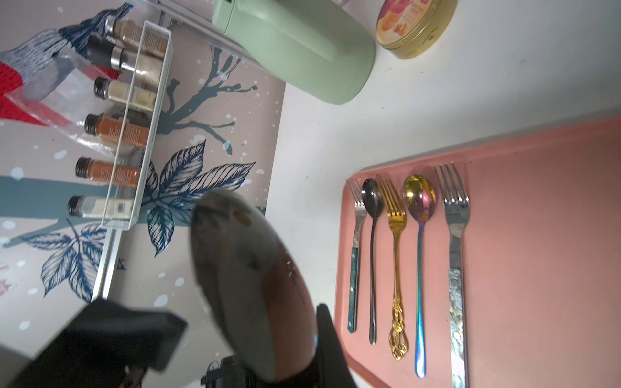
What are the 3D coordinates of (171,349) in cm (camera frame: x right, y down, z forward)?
(-8.3, 8.8, 13.0)

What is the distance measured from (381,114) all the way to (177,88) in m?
0.577

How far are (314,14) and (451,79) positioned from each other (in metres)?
0.197

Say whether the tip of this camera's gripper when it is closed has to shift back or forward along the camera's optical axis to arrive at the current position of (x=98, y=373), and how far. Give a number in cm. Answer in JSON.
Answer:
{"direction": "forward", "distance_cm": 3.9}

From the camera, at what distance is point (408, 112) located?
1.009 ft

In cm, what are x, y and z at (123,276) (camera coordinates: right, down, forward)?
(-48.5, 20.2, 56.0)

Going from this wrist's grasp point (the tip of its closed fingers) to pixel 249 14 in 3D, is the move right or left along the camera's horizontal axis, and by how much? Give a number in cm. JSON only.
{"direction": "left", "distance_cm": 8.3}

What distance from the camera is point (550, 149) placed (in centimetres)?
18.4

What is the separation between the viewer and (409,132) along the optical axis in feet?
0.988

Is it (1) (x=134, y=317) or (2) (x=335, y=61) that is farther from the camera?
(2) (x=335, y=61)

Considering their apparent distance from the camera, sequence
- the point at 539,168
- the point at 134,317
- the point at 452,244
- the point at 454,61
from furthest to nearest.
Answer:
1. the point at 454,61
2. the point at 452,244
3. the point at 539,168
4. the point at 134,317

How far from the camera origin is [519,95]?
0.209 metres

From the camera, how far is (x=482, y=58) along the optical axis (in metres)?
0.241

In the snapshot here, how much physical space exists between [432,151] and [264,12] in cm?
26.3

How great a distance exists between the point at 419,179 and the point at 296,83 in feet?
0.817

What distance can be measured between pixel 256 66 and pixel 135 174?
473 millimetres

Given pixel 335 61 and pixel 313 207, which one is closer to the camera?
pixel 335 61

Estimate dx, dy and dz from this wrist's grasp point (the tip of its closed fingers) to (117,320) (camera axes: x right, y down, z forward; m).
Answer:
(-0.105, 0.014, 0.022)

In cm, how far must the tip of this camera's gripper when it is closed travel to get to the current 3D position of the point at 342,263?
28.0

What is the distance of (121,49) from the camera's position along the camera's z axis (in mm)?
474

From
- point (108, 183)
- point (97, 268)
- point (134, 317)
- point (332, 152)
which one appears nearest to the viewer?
point (134, 317)

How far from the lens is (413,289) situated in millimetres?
261

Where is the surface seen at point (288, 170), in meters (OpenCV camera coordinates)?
(-0.060, -0.053, 0.587)

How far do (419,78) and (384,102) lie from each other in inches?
2.28

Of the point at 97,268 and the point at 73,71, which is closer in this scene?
the point at 73,71

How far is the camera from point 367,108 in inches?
14.79

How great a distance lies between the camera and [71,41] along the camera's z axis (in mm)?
495
